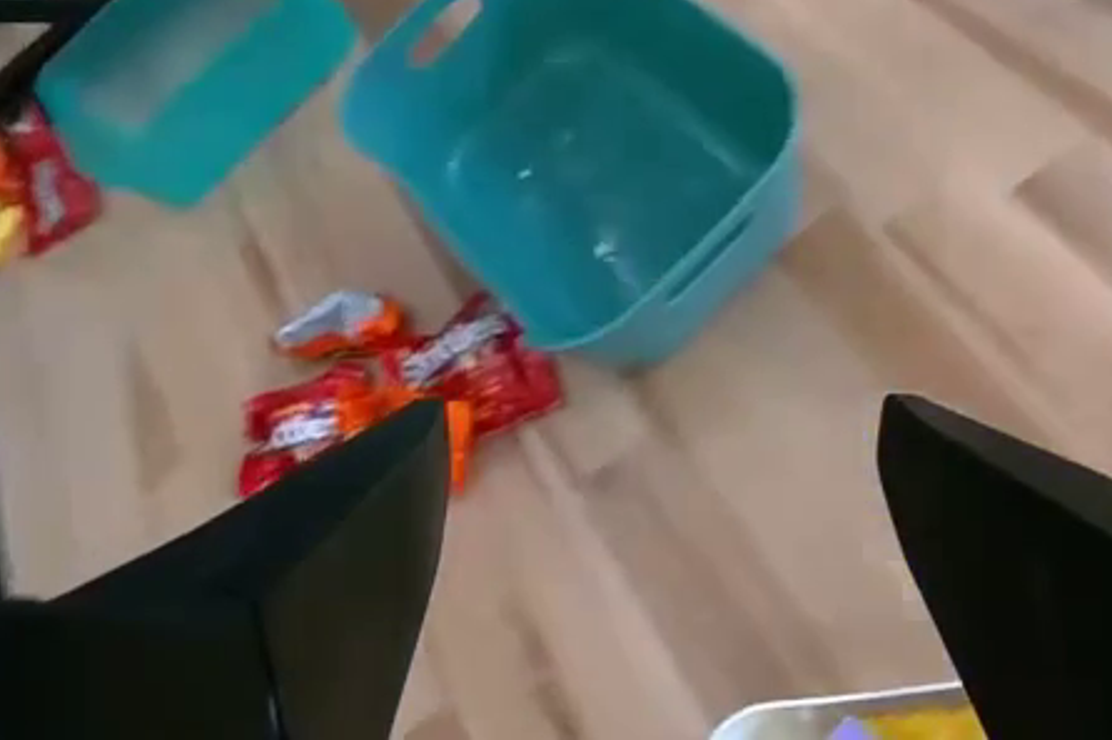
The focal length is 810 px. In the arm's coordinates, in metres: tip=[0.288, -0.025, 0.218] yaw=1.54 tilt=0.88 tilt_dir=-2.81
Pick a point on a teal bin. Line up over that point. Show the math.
Teal bin: at (574, 120)
Spot straight below the gripper: (869, 586)
Gap right in the picture ≈ -0.118 m
Gap up in the picture ≈ 0.235 m
Picture right, in the arm's axes = (cos(yaw), sin(yaw)) = (cos(1.54), sin(1.54)) = (0.031, 1.000)
Picture up, in the arm's axes = (-sin(yaw), cos(yaw)) = (-1.000, 0.031)
Move = gap right × picture right + gap up × picture up = -0.118 × (0.031, 1.000) + 0.235 × (-1.000, 0.031) = (-0.239, -0.111) m
New position = tip + move = (0.288, -0.025) + (-0.239, -0.111) = (0.049, -0.136) m
Distance to move = √((-0.239)² + (-0.111)²) = 0.264 m
Lined up before the move (within 0.02 m)? 0.264 ≥ 0.02, so no
